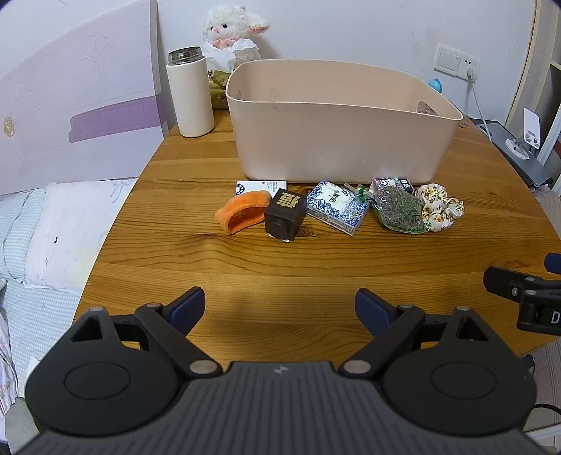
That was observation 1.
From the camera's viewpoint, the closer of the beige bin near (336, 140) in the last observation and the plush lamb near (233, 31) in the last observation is the beige bin.
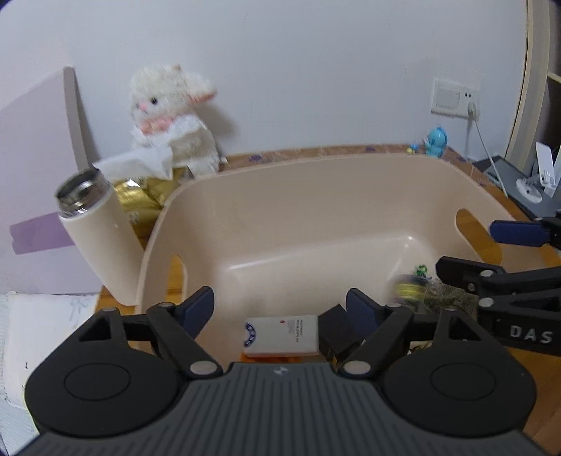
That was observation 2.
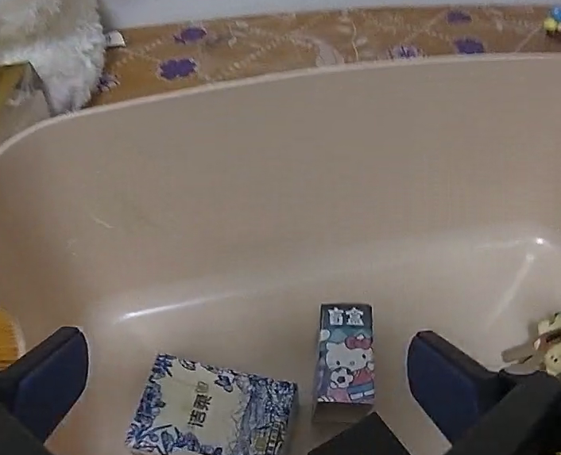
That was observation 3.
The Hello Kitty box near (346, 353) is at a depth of 9.8in.
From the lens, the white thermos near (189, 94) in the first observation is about 13.9in away.
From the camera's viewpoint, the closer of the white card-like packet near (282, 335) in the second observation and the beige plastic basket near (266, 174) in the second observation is the white card-like packet.
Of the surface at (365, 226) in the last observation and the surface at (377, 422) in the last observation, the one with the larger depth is the surface at (365, 226) in the last observation.
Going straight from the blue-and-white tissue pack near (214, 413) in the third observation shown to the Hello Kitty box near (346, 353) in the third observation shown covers 2.4in.
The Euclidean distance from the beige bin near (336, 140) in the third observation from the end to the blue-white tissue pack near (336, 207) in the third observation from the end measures 2.9in.
